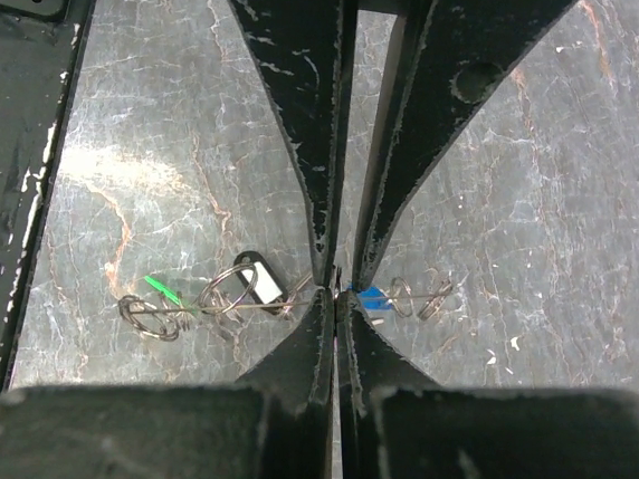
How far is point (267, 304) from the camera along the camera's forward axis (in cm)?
33.9

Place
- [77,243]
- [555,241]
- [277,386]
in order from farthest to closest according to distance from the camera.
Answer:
[555,241]
[77,243]
[277,386]

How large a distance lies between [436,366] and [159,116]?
27.1 cm

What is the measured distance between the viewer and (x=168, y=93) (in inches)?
13.54

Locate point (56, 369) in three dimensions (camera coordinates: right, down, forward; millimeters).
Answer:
(-163, 81, 306)

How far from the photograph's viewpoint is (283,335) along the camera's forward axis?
0.340 meters

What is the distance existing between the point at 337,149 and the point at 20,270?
28.2 cm

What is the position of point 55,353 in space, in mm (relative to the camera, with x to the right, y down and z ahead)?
(-165, 71, 307)

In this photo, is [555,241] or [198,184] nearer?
[198,184]

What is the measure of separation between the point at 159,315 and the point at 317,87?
0.880 feet

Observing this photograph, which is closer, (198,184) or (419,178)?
(419,178)

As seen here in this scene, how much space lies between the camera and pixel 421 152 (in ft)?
0.327

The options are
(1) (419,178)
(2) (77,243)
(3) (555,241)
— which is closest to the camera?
(1) (419,178)

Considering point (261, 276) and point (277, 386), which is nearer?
point (277, 386)

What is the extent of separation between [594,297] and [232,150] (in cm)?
32.4

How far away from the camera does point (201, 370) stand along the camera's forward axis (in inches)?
12.79

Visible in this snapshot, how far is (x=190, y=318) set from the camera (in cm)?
32.8

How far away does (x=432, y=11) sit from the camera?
0.073 metres

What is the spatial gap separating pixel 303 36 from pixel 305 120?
19mm

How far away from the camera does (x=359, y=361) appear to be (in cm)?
8.9

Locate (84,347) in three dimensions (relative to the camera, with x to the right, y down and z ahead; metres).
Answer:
(-0.149, 0.069, 0.311)

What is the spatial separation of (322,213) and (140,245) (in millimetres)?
239

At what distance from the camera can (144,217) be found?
329 mm
